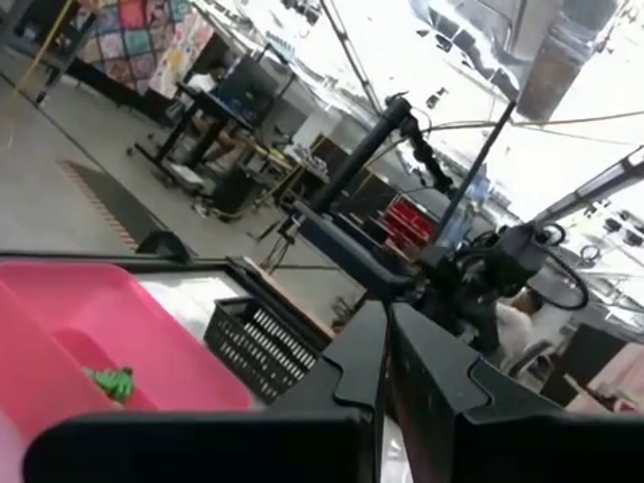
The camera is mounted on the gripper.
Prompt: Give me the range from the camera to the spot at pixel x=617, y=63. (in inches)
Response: Approximately 107.7 in.

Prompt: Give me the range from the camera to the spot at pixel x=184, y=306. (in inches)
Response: Approximately 23.1 in.

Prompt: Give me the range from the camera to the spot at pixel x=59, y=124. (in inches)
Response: Approximately 148.8 in.

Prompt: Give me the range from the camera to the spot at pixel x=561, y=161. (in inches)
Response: Approximately 152.2 in.

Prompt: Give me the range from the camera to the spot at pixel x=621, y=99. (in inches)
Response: Approximately 116.3 in.

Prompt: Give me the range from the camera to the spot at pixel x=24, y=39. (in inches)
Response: Approximately 149.1 in.

